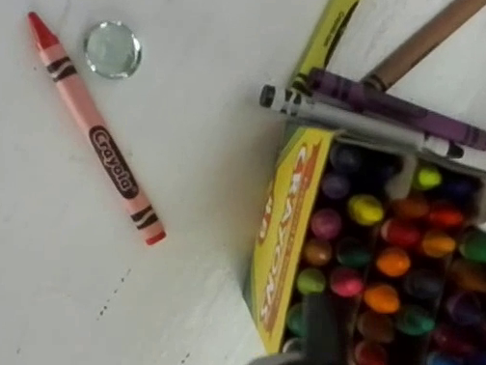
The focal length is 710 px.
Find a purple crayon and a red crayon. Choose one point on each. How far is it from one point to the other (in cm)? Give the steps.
Purple crayon: pixel (364, 99), depth: about 26.6 cm
Red crayon: pixel (60, 69), depth: about 24.9 cm
Difference in the image plane: about 10.9 cm
Depth difference = 26.6 - 24.9 = 1.7 cm
Total distance = sqrt(difference in the image plane^2 + depth difference^2) = sqrt(10.9^2 + 1.7^2) = 11.0 cm
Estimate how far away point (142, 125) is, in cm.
26.4
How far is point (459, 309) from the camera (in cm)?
18.6
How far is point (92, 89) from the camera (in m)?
0.257
